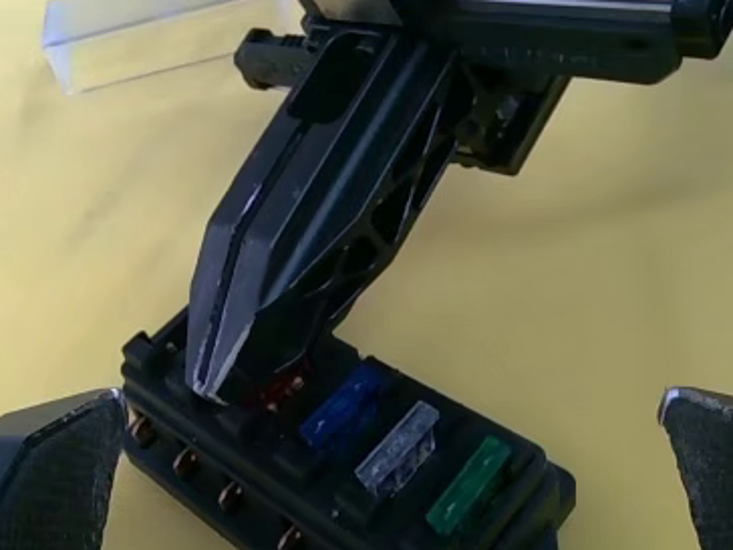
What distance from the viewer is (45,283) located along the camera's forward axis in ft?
0.789

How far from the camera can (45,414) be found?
0.083 m

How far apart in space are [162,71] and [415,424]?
219 mm

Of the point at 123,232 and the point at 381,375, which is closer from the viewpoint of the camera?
the point at 381,375

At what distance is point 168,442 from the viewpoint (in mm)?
170

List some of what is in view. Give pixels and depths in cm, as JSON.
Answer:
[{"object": "small fuses", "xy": [409, 456], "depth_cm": 14.6}]

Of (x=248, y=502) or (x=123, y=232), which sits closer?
(x=248, y=502)

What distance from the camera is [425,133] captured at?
0.484 feet

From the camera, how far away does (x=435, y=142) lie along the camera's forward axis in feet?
0.495

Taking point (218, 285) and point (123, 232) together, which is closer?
point (218, 285)

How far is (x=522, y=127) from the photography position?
167mm

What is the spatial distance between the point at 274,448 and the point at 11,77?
26.0cm

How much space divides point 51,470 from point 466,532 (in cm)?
8.4

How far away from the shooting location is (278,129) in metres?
0.152

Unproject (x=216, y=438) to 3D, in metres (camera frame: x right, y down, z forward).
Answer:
(-0.030, 0.033, 0.156)

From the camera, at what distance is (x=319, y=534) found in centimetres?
14.5

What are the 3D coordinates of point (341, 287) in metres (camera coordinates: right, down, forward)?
(-0.005, 0.002, 0.147)

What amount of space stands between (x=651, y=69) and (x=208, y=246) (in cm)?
8.0
